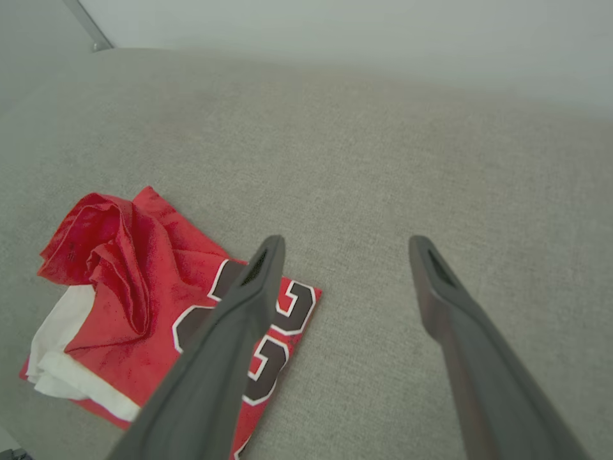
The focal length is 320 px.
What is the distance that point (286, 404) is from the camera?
0.226m

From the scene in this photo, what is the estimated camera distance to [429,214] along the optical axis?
26.9cm

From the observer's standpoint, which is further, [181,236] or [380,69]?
[380,69]

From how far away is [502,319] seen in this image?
21.5cm

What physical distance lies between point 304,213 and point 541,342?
0.214 meters

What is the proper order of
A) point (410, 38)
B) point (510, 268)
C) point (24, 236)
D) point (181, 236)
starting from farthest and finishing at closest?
point (410, 38)
point (24, 236)
point (181, 236)
point (510, 268)

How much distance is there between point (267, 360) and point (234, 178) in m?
0.192

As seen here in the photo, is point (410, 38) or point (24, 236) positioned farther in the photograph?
point (410, 38)

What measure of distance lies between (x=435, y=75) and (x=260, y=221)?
0.424 m

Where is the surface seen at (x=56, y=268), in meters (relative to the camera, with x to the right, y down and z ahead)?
(-0.187, 0.028, 0.251)

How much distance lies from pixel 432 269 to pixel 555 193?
0.257 metres

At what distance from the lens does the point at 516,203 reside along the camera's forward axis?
0.258m

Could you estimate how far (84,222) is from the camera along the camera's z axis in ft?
0.861

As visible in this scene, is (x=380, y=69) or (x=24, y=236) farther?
(x=380, y=69)

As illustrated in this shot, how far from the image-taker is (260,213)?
30.8cm

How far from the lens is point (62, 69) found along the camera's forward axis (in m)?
0.596

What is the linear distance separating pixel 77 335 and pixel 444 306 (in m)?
0.273

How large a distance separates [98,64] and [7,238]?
364 mm

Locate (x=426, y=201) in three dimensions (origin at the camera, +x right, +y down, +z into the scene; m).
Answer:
(0.110, -0.027, 0.277)

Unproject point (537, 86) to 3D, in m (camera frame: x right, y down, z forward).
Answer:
(0.356, -0.223, 0.439)

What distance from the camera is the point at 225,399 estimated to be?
0.065m

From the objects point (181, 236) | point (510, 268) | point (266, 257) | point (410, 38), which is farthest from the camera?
point (410, 38)

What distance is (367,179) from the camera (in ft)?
0.992
